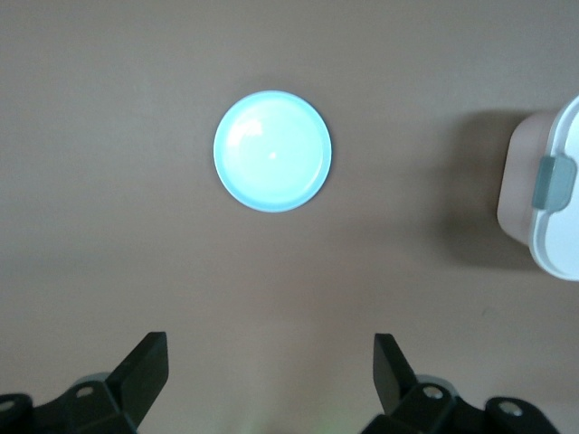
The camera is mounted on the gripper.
**The blue plate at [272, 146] — how far ahead of the fingertips along the approach axis?**
40.7 cm

**wrist cam: the blue plate above or below the jaws' center line, how far**
up: 14.5 cm

